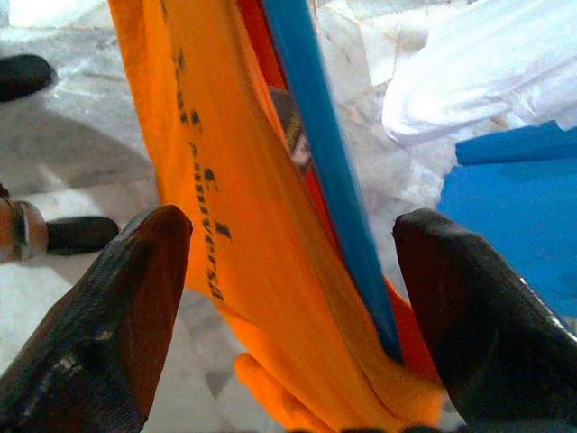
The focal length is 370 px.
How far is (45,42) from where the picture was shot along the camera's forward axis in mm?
659

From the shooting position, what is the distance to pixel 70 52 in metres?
0.670

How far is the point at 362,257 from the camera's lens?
0.082 metres

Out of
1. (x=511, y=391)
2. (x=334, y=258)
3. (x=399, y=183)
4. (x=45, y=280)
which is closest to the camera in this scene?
(x=511, y=391)

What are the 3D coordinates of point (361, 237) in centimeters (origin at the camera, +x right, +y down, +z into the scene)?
(1.6, 0.6, 8.1)

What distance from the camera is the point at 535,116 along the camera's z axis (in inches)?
21.48

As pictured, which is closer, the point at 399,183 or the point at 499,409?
the point at 499,409

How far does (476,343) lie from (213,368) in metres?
0.740

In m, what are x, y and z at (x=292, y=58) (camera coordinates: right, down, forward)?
(0.001, -0.032, 0.076)

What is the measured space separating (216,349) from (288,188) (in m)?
0.713

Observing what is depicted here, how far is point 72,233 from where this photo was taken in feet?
2.075

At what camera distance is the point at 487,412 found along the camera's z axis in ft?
0.210

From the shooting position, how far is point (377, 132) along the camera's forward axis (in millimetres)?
878

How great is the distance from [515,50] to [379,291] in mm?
699

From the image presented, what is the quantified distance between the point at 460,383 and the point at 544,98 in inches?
23.90

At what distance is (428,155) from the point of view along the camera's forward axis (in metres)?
0.917

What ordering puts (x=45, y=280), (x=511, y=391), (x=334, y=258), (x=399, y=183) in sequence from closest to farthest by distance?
(x=511, y=391) → (x=334, y=258) → (x=45, y=280) → (x=399, y=183)

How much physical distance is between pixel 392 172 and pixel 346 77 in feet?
0.835

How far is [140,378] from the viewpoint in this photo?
0.227 ft

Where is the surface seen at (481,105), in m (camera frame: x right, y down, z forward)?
(0.342, -0.189, 0.641)

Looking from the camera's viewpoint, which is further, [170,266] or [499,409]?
[170,266]

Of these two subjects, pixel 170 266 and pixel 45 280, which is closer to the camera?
pixel 170 266

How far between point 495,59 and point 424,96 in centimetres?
15.0
